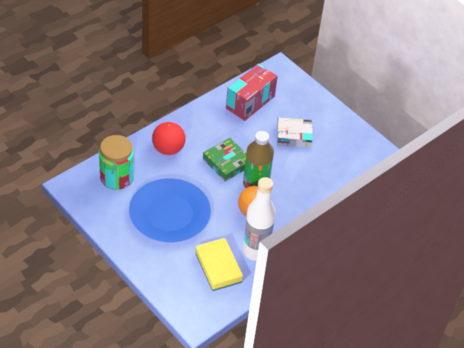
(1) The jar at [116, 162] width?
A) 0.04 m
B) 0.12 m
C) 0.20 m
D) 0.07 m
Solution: D
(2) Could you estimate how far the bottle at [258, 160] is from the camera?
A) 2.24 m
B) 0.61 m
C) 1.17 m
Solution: A
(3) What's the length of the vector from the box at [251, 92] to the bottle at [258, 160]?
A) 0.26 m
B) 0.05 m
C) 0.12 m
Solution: A
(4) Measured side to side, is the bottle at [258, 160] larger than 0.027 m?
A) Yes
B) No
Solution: A
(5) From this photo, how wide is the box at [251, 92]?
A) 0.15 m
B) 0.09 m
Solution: B
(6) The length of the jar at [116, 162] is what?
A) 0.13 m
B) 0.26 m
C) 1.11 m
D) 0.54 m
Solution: A
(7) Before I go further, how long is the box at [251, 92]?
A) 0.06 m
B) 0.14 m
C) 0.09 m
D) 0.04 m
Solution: B
